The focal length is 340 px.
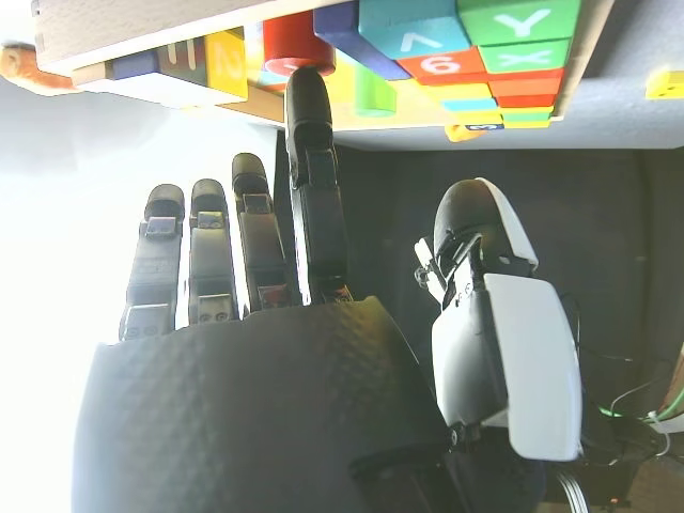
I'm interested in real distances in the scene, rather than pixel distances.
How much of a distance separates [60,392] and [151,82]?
1.418ft

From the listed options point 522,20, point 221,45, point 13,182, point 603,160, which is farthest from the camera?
point 603,160

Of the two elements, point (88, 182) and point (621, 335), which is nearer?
point (88, 182)

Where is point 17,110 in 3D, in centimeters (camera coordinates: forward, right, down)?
(33.3, -34.2, -16.2)

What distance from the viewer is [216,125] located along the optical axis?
1.579ft

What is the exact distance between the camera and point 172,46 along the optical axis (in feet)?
0.50

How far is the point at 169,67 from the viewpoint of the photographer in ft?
0.50

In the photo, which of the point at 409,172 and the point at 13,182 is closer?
the point at 13,182

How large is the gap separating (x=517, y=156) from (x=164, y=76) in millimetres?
791

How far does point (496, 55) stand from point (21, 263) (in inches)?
19.14

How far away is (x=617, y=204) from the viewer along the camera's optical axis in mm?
752

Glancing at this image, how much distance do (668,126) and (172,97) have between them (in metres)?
0.55

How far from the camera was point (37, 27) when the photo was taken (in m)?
0.16

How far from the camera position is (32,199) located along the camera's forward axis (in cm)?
35.8

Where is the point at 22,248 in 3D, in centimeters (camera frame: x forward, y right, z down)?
(35.9, -35.9, -2.0)

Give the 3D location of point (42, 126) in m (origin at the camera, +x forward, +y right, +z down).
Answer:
(0.351, -0.331, -0.152)

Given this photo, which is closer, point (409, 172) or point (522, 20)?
point (522, 20)

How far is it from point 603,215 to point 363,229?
1.837 feet

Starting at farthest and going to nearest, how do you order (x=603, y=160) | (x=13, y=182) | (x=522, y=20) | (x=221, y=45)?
(x=603, y=160), (x=13, y=182), (x=221, y=45), (x=522, y=20)

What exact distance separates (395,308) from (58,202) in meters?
0.72

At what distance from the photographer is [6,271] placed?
0.35 meters

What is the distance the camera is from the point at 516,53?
0.394ft

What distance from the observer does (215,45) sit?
17.1 cm
